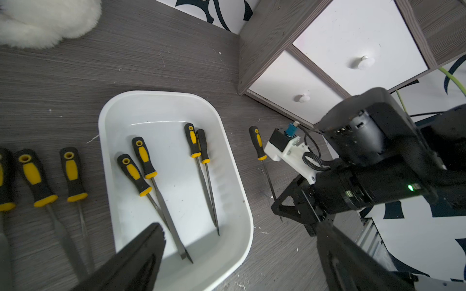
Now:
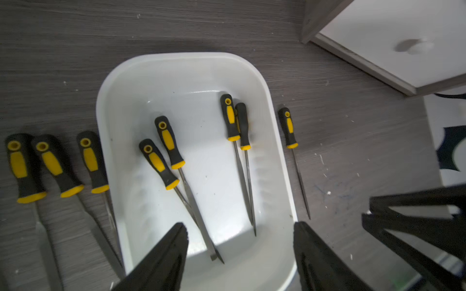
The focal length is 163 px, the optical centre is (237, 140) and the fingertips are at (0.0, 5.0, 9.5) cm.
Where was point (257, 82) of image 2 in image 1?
[212, 113]
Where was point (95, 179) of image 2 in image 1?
[71, 189]
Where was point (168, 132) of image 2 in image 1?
[144, 148]
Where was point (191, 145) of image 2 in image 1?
[161, 161]
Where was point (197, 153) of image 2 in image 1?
[166, 167]
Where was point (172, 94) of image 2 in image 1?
[146, 122]
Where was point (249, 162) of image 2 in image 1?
[209, 173]
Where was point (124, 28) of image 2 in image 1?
[107, 76]
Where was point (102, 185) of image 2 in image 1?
[79, 194]
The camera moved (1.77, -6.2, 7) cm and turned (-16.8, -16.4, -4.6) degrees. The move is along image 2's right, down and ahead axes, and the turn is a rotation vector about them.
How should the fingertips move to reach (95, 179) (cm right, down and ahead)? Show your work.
Match in image 1: (71, 189)
Lens distortion: small
Without the rotation = (71, 189) rotated by (16.8, 16.4, 4.6) degrees = (148, 126)
Disparity in x = 148 - 95 = 53 px
Pixels from centre = 148 - 237 = -89 px
Depth = (focal length * move right - pixels from centre * move ahead) / disparity = (163 * 1.77 - (-89) * 7) / 53 = (288.51 - (-623)) / 53 = 911.51 / 53 = 17.2 cm
Right of the camera: about -15.1 cm
Down from the camera: about 3.9 cm
From the fingertips = (right, down, depth) - fingertips = (-15.1, 3.9, 17.2) - (0.0, 5.0, 9.5) = (-15.1, -1.1, 7.7) cm
If I closed now, would that point be between the fingertips? no
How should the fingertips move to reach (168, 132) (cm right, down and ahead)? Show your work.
Match in image 1: (144, 148)
Lens distortion: small
Without the rotation = (144, 148) rotated by (16.8, 16.4, 4.6) degrees = (198, 96)
Disparity in y = 96 - 132 = -36 px
Pixels from centre = 96 - 140 = -44 px
Depth = (focal length * move down - pixels from centre * move ahead) / disparity = (163 * (-6.2) - (-44) * 7) / (-36) = (-1010.6 - (-308)) / (-36) = -702.6 / (-36) = 19.5 cm
Right of the camera = (x - centre x) * depth / focal length = (168 - 237) * 19.5 / 163 = -8.3 cm
Down from the camera = (y - centre y) * depth / focal length = (132 - 140) * 19.5 / 163 = -1.0 cm
From the fingertips = (right, down, depth) - fingertips = (-8.3, -1.0, 19.5) - (0.0, 5.0, 9.5) = (-8.3, -6.0, 10.0) cm
If I closed now, would that point be between the fingertips? no
